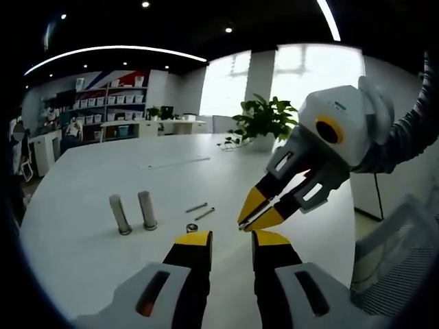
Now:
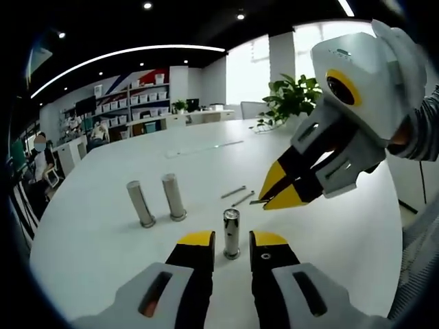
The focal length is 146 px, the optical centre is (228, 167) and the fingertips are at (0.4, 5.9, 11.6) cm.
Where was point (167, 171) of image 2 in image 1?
[140, 184]
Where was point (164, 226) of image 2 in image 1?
[139, 234]
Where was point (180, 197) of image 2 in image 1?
[152, 209]
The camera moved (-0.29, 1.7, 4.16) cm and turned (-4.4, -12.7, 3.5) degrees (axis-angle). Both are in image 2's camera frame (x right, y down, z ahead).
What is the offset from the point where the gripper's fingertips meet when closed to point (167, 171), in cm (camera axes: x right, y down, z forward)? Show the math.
Same point in image 1: (140, 184)
Lens distortion: too large to triangulate
Depth ≈ 32.6 cm
Right of the camera ≈ -14.7 cm
Down from the camera ≈ 0.9 cm
From the fingertips = (right, down, depth) - fingertips = (-14.7, 0.9, 32.6) - (0.4, 5.9, 11.6) = (-15.1, -5.0, 21.0) cm
Would closing now pinch that exact spot? no
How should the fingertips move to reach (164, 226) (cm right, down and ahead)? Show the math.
Same point in image 1: (139, 234)
Lens distortion: too large to triangulate
Depth ≈ 17.2 cm
Right of the camera ≈ -8.6 cm
Down from the camera ≈ 7.9 cm
From the fingertips = (right, down, depth) - fingertips = (-8.6, 7.9, 17.2) - (0.4, 5.9, 11.6) = (-9.0, 2.0, 5.6) cm
Would closing now pinch that exact spot? no
